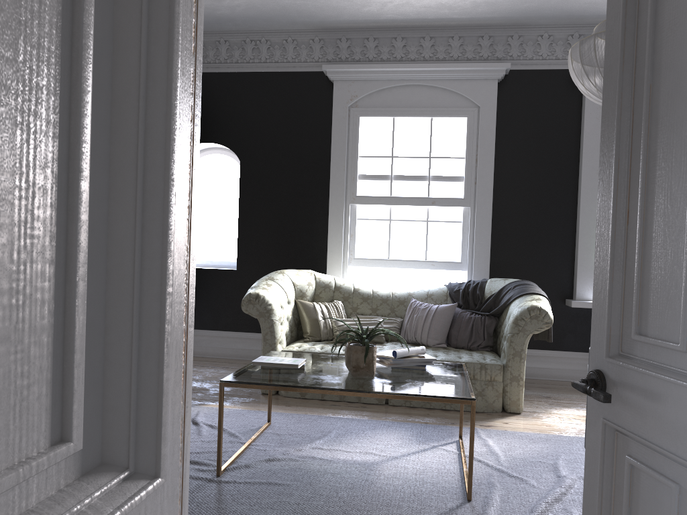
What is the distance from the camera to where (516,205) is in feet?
22.0

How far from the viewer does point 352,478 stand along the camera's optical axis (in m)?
3.49

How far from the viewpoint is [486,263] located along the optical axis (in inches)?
261

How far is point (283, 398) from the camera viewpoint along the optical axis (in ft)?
17.5

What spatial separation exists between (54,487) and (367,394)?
2809mm

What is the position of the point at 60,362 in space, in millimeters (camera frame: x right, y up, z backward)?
(-269, -88, -564)

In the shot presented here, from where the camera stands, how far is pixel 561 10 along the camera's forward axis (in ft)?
20.0

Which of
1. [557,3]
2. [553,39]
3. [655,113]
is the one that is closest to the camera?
[655,113]

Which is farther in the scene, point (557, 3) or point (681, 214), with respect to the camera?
point (557, 3)

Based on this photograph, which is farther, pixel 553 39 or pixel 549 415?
pixel 553 39

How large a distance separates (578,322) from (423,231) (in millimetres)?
1997

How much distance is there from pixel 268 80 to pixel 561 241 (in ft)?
12.7

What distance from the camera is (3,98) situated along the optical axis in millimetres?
477

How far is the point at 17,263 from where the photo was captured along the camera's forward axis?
500 millimetres

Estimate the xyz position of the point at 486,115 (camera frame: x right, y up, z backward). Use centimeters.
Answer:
(158, 171, -660)

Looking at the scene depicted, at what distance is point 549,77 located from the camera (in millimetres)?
6624

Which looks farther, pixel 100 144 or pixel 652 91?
pixel 652 91

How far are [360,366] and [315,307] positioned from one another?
2387mm

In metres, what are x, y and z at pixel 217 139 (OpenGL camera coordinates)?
(-1.53, 1.58, -7.21)

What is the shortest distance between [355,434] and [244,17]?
477cm

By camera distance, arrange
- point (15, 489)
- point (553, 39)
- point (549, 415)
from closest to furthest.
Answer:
1. point (15, 489)
2. point (549, 415)
3. point (553, 39)

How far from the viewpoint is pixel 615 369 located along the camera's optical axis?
155cm

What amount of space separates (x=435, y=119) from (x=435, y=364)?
3495 millimetres
